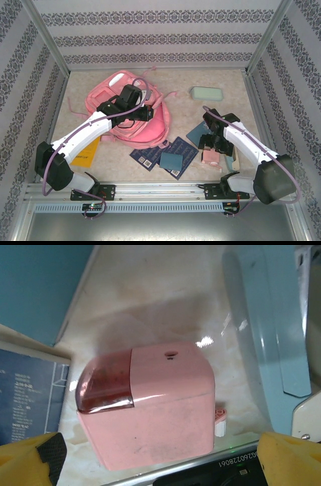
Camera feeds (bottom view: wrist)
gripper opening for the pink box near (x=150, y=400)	3 inches
